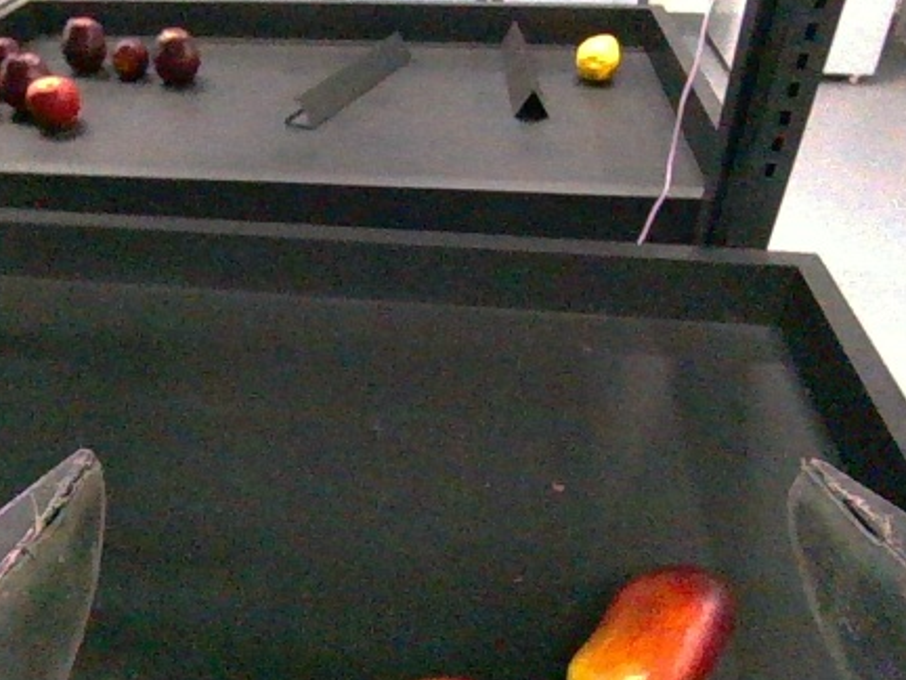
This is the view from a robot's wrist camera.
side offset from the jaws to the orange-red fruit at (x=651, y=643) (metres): 0.142 right
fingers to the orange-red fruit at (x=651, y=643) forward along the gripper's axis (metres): 0.226
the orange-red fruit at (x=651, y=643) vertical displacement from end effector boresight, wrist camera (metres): 0.324 down
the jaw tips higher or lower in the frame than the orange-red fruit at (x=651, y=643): higher
